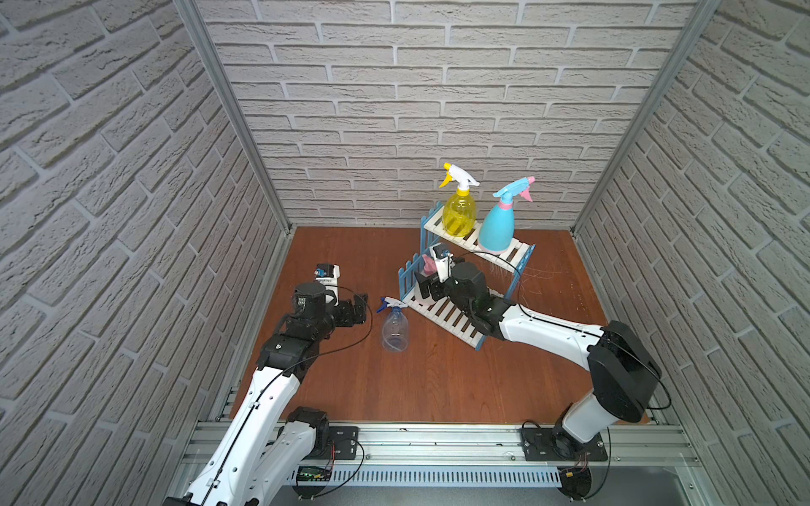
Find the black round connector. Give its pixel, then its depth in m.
(576, 482), 0.711 m
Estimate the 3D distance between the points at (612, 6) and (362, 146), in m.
0.733
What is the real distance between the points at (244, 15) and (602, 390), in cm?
108.0
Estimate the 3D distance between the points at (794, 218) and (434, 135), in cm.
81.1
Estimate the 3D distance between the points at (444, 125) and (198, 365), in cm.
95.0
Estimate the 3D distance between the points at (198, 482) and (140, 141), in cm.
61.3
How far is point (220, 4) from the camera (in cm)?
71.9
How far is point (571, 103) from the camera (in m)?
0.895
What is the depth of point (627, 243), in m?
0.982
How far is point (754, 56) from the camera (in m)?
0.607
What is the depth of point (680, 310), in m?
0.777
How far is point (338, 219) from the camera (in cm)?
124.4
